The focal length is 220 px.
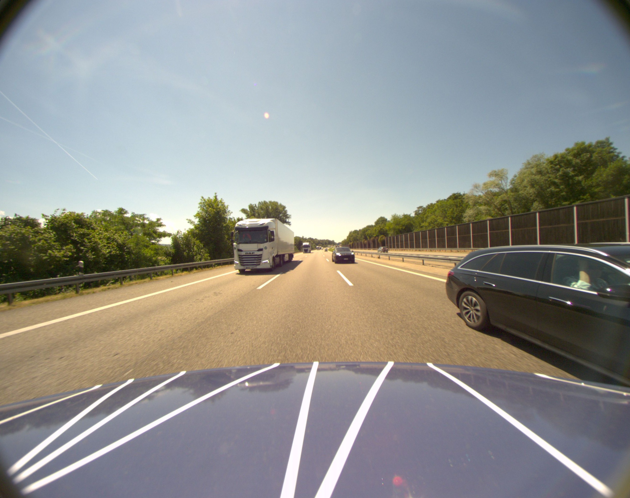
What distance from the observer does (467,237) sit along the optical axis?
136ft

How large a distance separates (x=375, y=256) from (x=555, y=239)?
20661mm

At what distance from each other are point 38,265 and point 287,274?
40.7ft

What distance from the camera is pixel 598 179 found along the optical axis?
32.1 m

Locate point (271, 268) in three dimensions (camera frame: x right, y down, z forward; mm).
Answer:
(-3092, 1157, 15203)

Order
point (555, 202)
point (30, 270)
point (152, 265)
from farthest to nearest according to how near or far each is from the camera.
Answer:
point (555, 202), point (152, 265), point (30, 270)

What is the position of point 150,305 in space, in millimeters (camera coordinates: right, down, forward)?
(-5379, 1742, 7196)

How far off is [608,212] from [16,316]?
3984cm

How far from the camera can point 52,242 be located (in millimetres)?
11037

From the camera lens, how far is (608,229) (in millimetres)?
21168

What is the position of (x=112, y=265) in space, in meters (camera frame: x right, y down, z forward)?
(-13.12, 0.89, 14.22)

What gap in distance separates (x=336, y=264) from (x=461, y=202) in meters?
55.0

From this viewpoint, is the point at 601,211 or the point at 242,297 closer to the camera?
the point at 242,297

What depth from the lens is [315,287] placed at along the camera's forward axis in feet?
31.0

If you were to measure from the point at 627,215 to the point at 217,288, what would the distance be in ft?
112

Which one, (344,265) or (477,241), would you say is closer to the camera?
(344,265)

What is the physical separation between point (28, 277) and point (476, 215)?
6471 cm

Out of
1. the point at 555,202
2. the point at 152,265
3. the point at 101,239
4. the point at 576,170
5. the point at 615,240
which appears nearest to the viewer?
the point at 101,239

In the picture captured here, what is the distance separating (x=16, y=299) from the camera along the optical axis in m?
8.39

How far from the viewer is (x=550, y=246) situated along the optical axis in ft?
87.8

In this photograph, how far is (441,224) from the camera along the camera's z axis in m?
60.0

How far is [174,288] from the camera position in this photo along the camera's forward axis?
10.2 meters

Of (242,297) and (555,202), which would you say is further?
(555,202)
